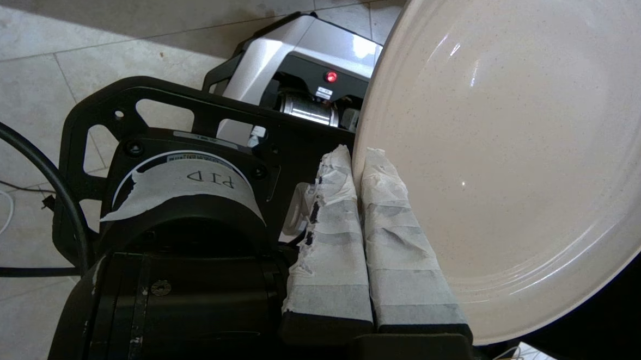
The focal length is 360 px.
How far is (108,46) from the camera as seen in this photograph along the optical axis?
946mm

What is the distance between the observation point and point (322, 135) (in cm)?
26.8

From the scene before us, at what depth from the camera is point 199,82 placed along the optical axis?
3.434 ft

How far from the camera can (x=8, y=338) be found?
1185 mm

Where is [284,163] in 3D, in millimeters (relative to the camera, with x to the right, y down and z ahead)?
(-27, -12, 266)

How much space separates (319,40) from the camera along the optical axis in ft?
2.85

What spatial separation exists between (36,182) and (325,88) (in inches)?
34.42

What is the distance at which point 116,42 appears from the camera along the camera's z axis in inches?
37.35

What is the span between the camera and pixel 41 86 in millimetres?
934

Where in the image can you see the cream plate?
(510, 145)

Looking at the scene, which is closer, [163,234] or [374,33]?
[163,234]

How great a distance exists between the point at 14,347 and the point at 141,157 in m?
1.48

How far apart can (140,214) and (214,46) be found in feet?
3.22

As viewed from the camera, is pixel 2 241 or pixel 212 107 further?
pixel 2 241

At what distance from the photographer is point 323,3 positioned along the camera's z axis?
1082 millimetres

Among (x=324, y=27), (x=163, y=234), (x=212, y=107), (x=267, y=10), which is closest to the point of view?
(x=163, y=234)

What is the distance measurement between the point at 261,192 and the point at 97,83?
94.7 centimetres

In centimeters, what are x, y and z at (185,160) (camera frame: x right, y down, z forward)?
(-8.0, -1.2, 21.0)
